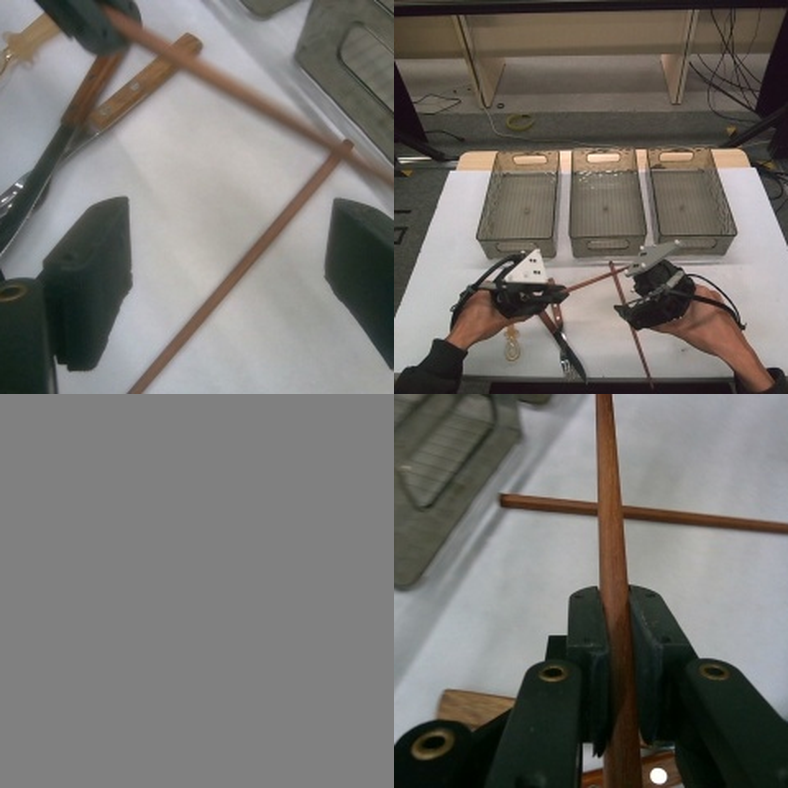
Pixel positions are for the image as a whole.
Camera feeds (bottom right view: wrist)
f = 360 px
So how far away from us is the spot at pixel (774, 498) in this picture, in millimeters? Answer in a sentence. The distance between the lens and the spot at pixel (774, 498) is 234 millimeters.
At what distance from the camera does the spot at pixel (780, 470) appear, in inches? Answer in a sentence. Relative to the camera, the spot at pixel (780, 470) sits at a depth of 9.7 inches.
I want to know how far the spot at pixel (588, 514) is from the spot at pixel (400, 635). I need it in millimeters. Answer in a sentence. The Euclidean distance from the spot at pixel (588, 514) to the spot at pixel (400, 635) measures 131 millimeters.
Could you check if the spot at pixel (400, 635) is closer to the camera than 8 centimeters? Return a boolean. false
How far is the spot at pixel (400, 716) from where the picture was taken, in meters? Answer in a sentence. The range from the camera to the spot at pixel (400, 716) is 0.168 meters.
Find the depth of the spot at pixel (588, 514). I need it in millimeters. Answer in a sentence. Along the camera's viewing axis, the spot at pixel (588, 514) is 228 millimeters out.
